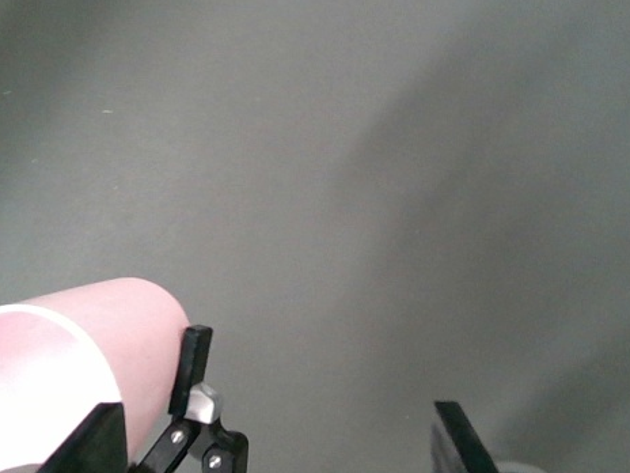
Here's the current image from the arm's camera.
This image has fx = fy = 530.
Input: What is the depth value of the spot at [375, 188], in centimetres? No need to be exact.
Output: 55 centimetres
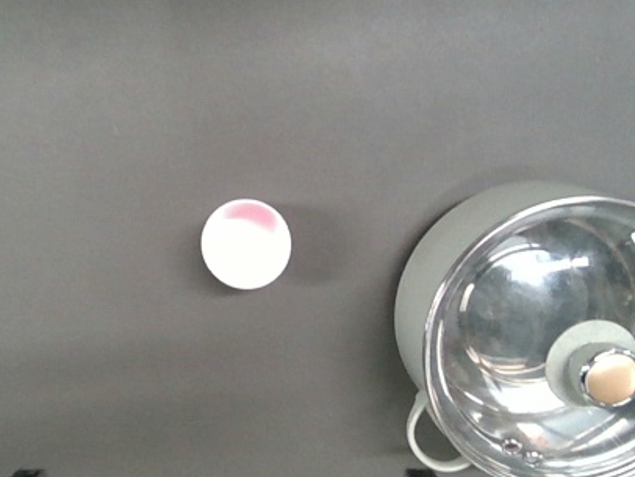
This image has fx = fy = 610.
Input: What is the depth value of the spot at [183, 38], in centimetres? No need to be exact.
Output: 56 centimetres
